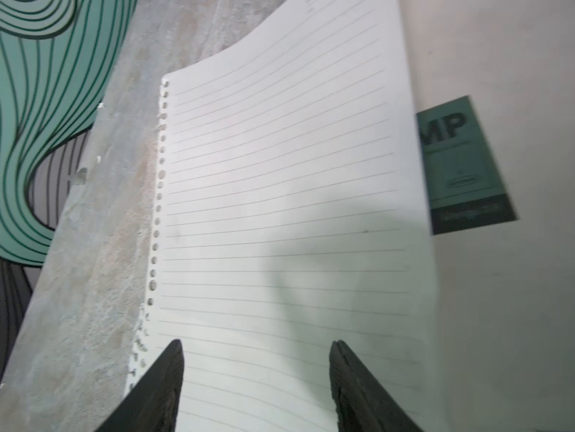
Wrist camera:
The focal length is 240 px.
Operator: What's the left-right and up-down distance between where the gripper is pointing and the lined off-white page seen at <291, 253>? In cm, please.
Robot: The move is 2.2cm right and 0.6cm up.
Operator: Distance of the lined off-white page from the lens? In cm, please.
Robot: Approximately 14.2cm.
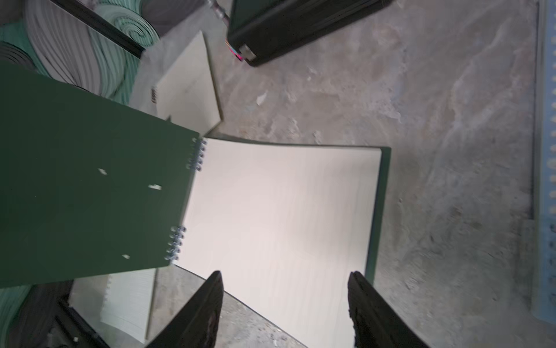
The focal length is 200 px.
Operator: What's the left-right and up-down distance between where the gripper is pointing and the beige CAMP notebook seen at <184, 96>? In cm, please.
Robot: The move is 21.3cm left and 3.7cm up.
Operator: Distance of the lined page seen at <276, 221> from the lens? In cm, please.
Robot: Approximately 22.9cm.
